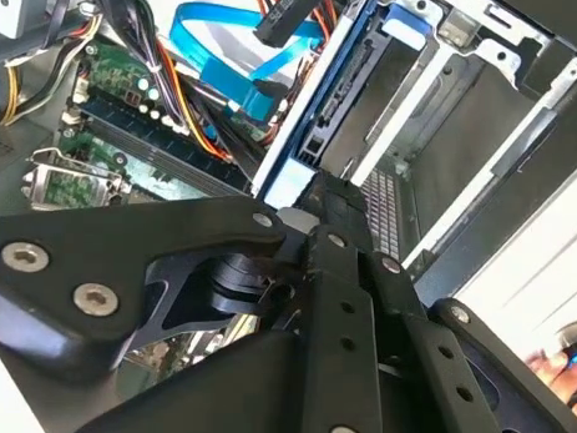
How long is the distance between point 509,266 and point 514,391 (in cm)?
34.1

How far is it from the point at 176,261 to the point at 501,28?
0.466 ft

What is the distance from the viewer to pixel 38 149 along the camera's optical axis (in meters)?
0.387

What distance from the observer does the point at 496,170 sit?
19.6 centimetres

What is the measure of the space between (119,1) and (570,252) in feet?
1.232

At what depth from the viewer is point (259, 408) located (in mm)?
73

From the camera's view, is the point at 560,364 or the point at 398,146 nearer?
the point at 398,146

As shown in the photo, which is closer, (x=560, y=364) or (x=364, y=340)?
(x=364, y=340)

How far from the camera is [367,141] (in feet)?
0.706

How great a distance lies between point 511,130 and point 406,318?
0.404ft

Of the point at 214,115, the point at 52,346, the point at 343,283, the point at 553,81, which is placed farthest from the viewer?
the point at 214,115

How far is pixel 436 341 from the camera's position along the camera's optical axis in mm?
100

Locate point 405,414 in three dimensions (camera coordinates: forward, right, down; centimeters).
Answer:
(8.6, 2.1, 3.5)

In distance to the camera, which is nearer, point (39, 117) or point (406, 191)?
point (406, 191)

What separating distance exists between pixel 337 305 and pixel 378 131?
134 mm

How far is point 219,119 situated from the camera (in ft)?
1.026

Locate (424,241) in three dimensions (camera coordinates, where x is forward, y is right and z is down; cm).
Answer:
(21.9, 6.1, 1.1)

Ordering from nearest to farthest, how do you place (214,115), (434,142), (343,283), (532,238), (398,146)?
(343,283), (214,115), (434,142), (398,146), (532,238)

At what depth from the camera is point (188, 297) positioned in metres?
0.112

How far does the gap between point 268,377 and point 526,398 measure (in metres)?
0.059

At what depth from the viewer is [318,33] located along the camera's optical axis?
245mm

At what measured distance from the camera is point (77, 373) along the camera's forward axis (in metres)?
0.071

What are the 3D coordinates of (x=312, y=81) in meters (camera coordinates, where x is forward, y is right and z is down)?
(0.211, 0.010, -0.057)
